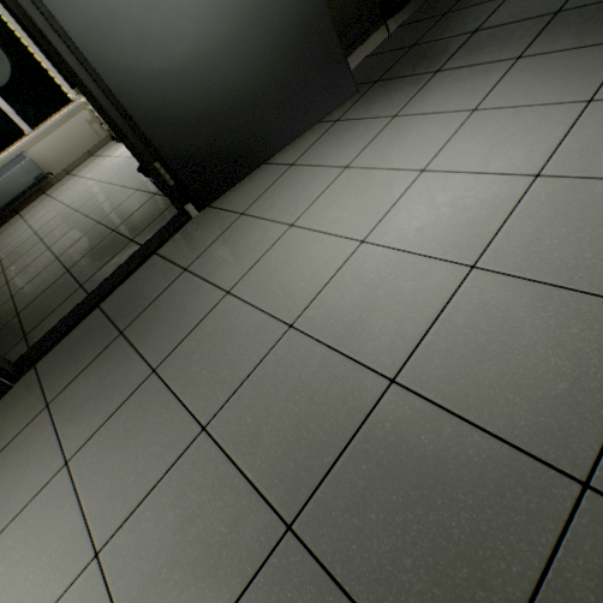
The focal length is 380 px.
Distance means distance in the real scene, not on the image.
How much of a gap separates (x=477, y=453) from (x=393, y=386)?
0.29 m

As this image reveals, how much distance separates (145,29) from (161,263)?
1.33 m

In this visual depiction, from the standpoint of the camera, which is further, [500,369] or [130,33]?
[130,33]

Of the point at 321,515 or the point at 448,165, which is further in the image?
the point at 448,165

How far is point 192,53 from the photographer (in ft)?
7.10

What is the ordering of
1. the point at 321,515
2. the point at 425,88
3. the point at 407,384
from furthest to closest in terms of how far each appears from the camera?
the point at 425,88, the point at 407,384, the point at 321,515

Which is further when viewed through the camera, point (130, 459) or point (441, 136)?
point (441, 136)

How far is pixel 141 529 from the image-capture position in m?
1.27

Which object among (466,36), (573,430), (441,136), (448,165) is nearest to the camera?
(573,430)

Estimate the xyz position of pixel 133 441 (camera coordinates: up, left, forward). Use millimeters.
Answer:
(-553, 669, 1544)

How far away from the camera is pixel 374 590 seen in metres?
0.91

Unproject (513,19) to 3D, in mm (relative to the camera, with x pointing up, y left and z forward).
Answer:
(1841, -1379, 2449)

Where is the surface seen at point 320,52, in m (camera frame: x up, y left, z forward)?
(1.68, -0.12, 2.50)

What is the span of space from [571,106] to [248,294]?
165 cm

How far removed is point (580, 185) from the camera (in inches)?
53.7

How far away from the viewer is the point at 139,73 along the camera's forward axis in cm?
209

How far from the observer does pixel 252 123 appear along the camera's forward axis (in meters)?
2.52

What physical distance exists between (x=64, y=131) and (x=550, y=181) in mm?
7082

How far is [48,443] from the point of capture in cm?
178

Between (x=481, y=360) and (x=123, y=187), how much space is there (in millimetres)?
4132

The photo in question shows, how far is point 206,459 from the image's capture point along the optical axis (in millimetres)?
1335

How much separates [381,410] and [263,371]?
0.49 meters

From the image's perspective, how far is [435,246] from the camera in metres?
1.49
